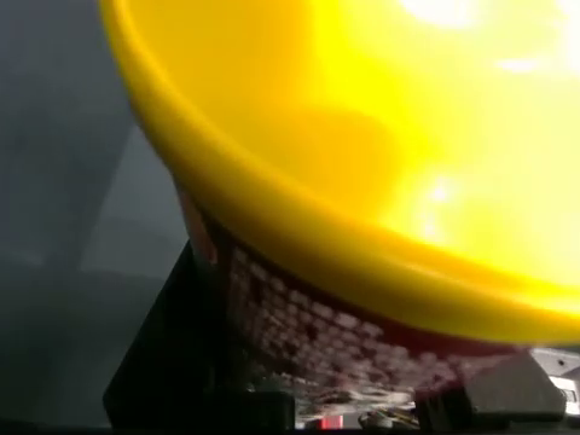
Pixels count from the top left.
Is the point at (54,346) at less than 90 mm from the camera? No
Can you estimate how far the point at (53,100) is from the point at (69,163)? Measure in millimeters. 56 mm
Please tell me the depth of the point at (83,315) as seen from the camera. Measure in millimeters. 206 mm
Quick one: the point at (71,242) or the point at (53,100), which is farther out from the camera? The point at (53,100)
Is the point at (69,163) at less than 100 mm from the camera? No
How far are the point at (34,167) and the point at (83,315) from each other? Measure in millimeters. 103 mm
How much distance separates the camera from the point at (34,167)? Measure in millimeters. 242 mm
